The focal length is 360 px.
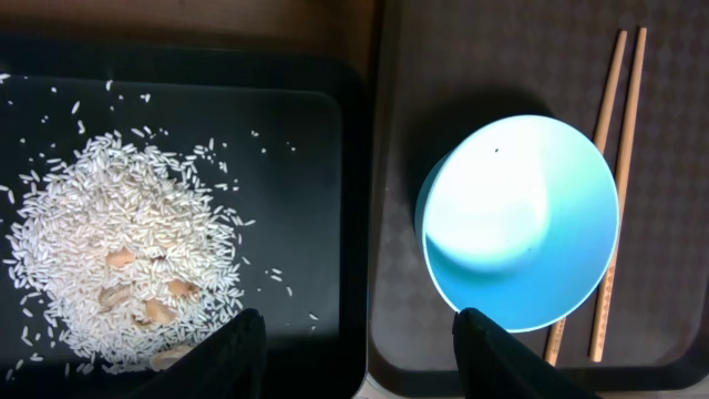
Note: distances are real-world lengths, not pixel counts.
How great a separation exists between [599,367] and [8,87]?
0.42 m

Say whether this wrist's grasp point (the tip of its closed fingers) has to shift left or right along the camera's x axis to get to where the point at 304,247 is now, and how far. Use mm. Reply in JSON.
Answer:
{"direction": "left", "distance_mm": 32}

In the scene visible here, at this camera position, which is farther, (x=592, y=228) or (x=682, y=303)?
(x=682, y=303)

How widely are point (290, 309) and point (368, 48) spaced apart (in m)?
0.17

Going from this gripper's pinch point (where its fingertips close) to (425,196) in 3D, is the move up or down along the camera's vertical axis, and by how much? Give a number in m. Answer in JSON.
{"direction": "up", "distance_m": 0.035}

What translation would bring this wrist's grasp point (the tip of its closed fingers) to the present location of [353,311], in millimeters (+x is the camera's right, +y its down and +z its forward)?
(-1, 34, 121)

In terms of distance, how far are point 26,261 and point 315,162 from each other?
0.539ft

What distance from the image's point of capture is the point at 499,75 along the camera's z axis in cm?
23.4

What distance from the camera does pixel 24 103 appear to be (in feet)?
0.61

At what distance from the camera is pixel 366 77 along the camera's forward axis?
217 mm

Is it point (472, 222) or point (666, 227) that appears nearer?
point (472, 222)

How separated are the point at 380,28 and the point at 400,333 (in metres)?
0.19

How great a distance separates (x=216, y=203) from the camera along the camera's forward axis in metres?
0.21

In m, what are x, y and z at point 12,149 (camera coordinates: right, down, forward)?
(-0.180, -0.027, 0.186)

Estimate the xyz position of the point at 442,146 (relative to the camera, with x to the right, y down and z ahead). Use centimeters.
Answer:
(5.5, -3.4, 23.1)

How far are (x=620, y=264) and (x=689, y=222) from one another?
6.7 cm

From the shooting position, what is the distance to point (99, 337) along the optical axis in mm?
201

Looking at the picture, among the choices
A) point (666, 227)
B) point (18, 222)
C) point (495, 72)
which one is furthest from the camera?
point (666, 227)

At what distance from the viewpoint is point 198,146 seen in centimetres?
20.2

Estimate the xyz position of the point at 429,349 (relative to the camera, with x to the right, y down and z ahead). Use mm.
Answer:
(49, 102, 243)

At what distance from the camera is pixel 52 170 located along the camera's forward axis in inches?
7.47

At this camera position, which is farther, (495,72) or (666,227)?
(666,227)

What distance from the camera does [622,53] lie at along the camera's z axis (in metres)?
0.25

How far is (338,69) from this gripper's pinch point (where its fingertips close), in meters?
0.14

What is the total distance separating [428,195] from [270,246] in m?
0.10

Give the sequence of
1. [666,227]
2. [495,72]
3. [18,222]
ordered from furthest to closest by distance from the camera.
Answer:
[666,227] → [495,72] → [18,222]

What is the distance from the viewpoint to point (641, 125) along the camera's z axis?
258mm
